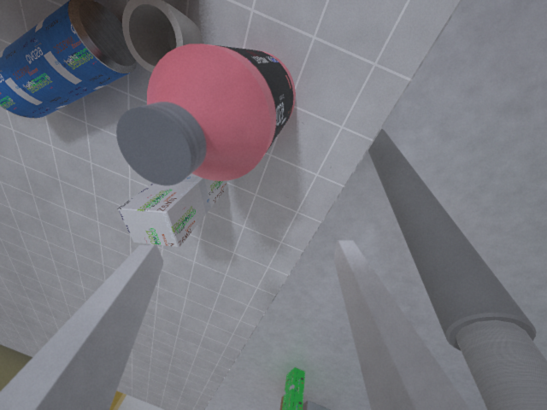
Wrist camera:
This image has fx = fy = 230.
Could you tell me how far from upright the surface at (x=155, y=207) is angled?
About 2°
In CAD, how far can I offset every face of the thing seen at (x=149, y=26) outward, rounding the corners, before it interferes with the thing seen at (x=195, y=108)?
About 1.8 cm
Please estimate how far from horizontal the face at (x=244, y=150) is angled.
About 54°
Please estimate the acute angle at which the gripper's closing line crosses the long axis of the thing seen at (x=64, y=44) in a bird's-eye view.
About 18°
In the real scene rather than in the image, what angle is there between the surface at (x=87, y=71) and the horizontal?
About 44°
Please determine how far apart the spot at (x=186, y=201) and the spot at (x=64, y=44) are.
About 14.2 cm
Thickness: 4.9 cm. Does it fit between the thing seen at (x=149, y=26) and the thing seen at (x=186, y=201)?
Yes
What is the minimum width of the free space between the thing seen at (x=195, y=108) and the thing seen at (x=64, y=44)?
About 7.2 cm
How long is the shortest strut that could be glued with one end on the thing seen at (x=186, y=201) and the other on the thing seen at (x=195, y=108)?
About 4.0 cm
